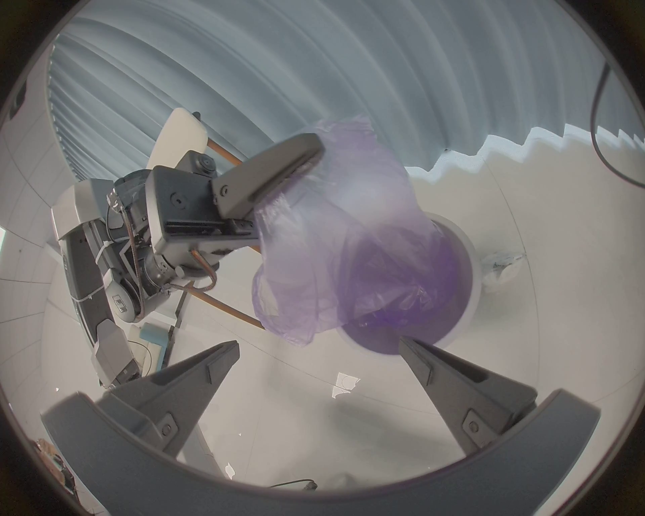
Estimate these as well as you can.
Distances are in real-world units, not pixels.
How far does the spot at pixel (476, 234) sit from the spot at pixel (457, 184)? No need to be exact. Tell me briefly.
Just about 8 in.

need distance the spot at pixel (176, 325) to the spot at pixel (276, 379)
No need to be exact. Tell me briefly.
About 121 in, straight-line.

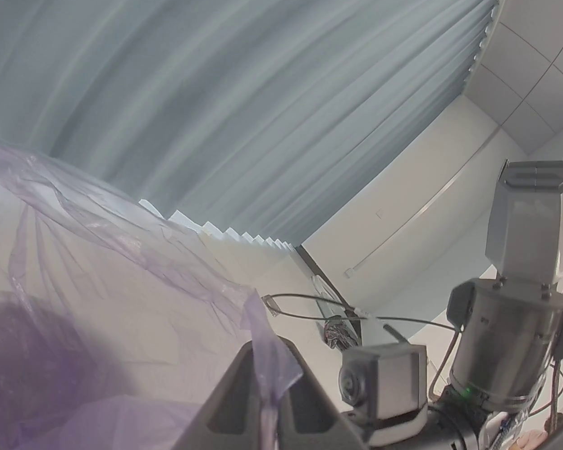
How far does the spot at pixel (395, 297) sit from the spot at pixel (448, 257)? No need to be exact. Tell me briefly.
Just about 27 in.

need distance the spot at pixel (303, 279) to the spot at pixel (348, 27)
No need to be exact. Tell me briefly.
About 74 in, straight-line.

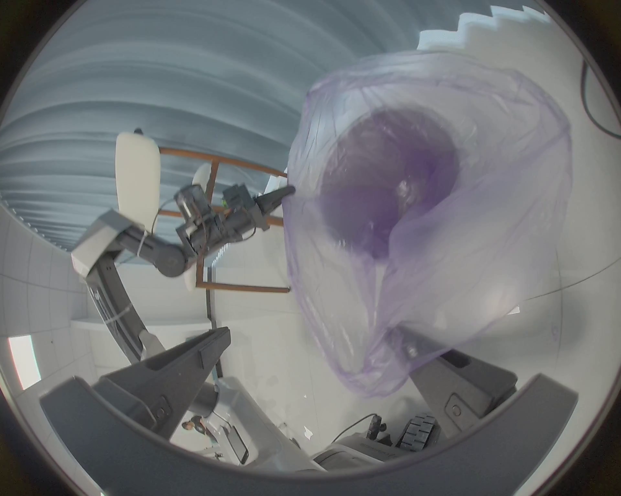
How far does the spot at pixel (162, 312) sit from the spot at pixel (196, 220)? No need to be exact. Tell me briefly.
Just about 134 in.

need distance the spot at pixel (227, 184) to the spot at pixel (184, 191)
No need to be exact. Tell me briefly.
About 31 in, straight-line.

